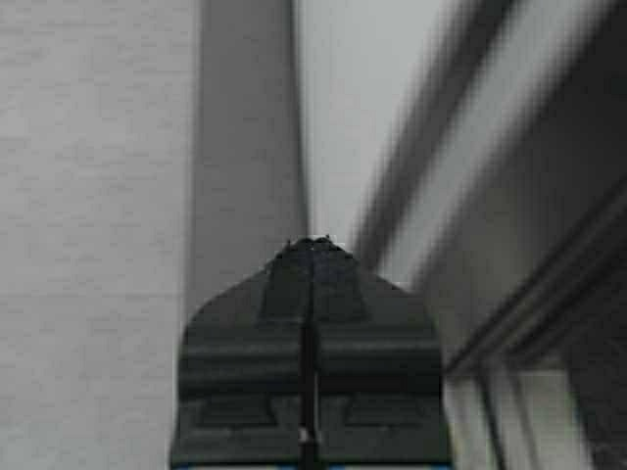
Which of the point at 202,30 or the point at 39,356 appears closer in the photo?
the point at 39,356

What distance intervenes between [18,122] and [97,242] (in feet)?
1.084

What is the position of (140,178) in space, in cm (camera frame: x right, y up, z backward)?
(-39.7, 8.1, -127.3)

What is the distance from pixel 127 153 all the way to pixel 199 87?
0.236 m

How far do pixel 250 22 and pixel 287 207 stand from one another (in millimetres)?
553

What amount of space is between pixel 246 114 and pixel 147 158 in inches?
9.56

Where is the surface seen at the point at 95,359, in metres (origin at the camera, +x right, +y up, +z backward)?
(-0.409, -0.237, -1.069)

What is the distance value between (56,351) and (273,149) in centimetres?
58.7

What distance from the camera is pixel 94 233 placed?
1190mm

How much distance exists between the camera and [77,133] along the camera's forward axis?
1302 mm

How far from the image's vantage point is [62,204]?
1.210 metres

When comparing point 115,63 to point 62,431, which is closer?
point 62,431

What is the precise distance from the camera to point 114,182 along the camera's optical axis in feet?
4.120

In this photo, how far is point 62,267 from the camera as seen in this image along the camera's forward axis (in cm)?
114.2

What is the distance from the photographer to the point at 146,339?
1104 millimetres

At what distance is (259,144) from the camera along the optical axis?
4.496 feet

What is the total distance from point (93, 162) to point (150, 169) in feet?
0.365

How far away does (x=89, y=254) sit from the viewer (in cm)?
116.6

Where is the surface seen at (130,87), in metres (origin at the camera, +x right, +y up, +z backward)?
(-0.456, 0.289, -1.392)

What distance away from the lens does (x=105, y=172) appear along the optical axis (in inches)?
49.76
